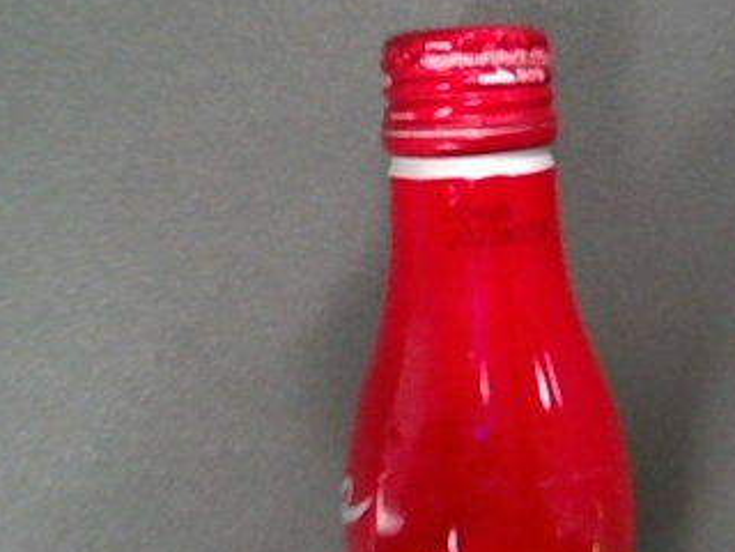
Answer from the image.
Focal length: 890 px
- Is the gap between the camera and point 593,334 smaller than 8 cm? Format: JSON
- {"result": false}
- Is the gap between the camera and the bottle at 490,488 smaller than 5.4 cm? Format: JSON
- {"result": false}
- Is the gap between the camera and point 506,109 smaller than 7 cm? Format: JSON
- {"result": false}
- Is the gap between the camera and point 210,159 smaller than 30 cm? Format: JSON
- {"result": true}
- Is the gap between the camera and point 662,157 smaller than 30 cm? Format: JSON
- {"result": true}
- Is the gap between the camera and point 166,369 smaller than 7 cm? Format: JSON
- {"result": false}
